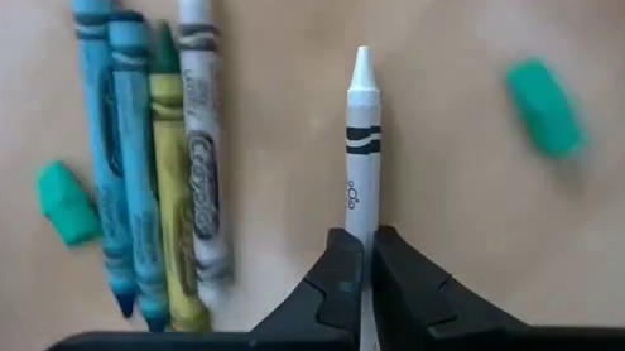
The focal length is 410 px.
The real-world distance between the point at x=198, y=195 and the white crayon at x=360, y=138 is approximately 4 centimetres.
Straight-line distance, the point at x=361, y=23 to the point at x=195, y=125: 5 centimetres.
As the crow flies, the point at x=59, y=135 to the point at x=539, y=279 is 13 centimetres.
As the crow flies, the point at x=297, y=115 to the point at x=71, y=176 is 6 centimetres.
Looking through the camera, the white crayon at x=360, y=138 is about 10 centimetres away.
The camera sees the point at x=59, y=135 at a depth of 11 centimetres.
